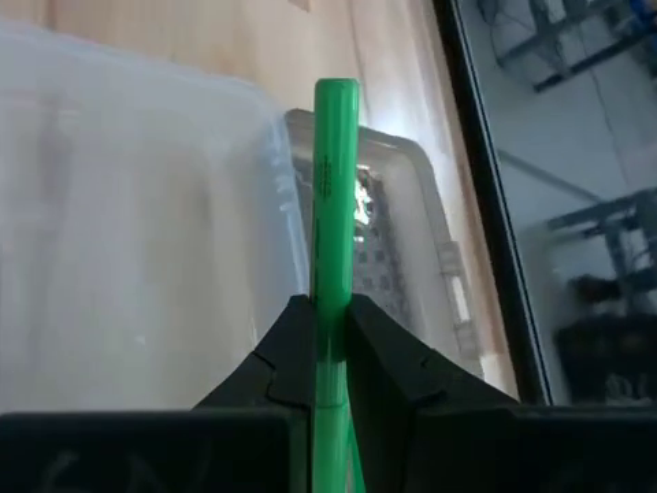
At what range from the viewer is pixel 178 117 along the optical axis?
216 millimetres

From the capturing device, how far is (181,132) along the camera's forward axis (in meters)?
0.216

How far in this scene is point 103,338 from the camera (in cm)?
17.0

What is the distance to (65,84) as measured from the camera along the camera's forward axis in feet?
0.603

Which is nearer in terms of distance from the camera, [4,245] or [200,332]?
[4,245]

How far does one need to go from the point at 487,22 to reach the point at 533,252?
139.7cm

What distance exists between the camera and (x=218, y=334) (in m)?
0.206

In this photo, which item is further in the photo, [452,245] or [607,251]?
[607,251]

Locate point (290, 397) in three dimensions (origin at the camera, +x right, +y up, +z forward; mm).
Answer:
(-5, -21, 61)

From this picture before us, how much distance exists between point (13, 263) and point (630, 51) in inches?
164.49

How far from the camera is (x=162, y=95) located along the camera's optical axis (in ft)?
0.700

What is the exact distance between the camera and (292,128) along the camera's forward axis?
10.45 inches

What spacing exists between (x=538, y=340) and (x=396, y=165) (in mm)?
197

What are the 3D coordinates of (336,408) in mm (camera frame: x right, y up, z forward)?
(2, -35, 97)

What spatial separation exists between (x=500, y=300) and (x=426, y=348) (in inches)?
13.18

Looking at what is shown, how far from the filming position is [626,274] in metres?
2.545

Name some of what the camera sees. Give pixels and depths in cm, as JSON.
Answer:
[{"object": "green pen", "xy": [337, 206], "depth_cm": 9.4}]

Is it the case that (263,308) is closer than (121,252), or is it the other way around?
(121,252)
